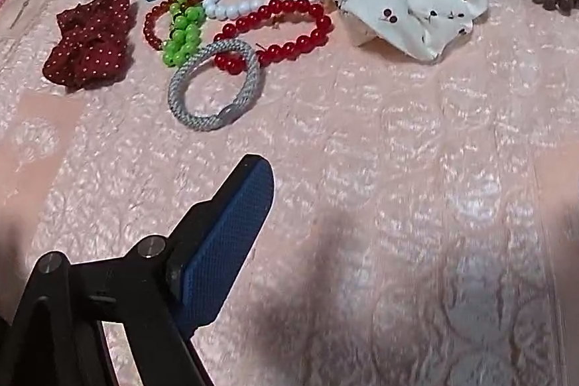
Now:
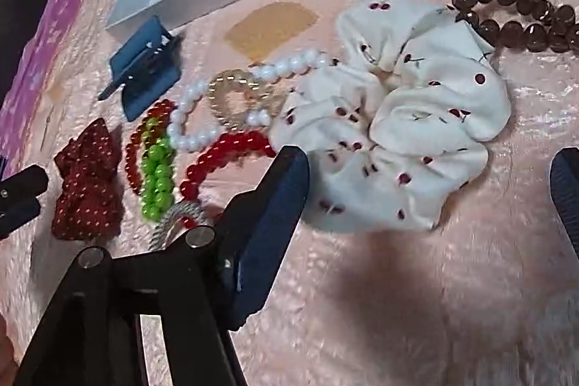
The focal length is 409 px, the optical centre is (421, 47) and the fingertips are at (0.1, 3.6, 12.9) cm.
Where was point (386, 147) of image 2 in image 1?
[415, 4]
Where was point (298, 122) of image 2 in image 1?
out of view
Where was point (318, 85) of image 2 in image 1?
out of view
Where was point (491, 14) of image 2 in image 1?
out of view
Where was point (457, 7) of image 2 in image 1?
out of view
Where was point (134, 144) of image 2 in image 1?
[156, 14]
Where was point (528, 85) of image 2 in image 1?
[495, 2]
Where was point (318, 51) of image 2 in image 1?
out of view
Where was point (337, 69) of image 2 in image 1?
out of view
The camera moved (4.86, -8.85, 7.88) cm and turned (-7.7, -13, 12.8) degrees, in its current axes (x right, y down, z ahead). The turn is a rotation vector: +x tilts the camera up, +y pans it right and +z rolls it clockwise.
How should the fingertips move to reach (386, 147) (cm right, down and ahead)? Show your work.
In image 1: (415, 4)
Lens distortion: small
With the camera's turn undone = (415, 4) rotated by (7.7, 13, -12.8) degrees = (493, -62)
Parallax in y = -62 - 147 = -209 px
Pixels from centre = -62 - 47 = -109 px
Depth = (focal length × move down - pixels from centre × move ahead) / parallax = (409 × (-8.85) - (-109) × 7.88) / (-209) = (-3619.65 - (-858.92)) / (-209) = -2760.73 / (-209) = 13.2 cm
Right of the camera = (x - centre x) × depth / focal length = (386 - 421) × 13.2 / 409 = -1.1 cm
Down from the camera = (y - centre y) × depth / focal length = (147 - 47) × 13.2 / 409 = 3.2 cm
From the fingertips = (right, down, depth) - fingertips = (-1.1, 3.2, 13.2) - (0.1, 3.6, 12.9) = (-1.2, -0.4, 0.3) cm
Would closing now pinch that exact spot? yes
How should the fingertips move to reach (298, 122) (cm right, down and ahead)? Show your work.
In image 1: out of view, so can't triangulate
Depth ≈ 13.6 cm
Right of the camera ≈ -4.3 cm
Down from the camera ≈ 2.6 cm
From the fingertips = (right, down, depth) - fingertips = (-4.3, 2.6, 13.6) - (0.1, 3.6, 12.9) = (-4.4, -1.0, 0.7) cm
Would closing now pinch that exact spot? maybe
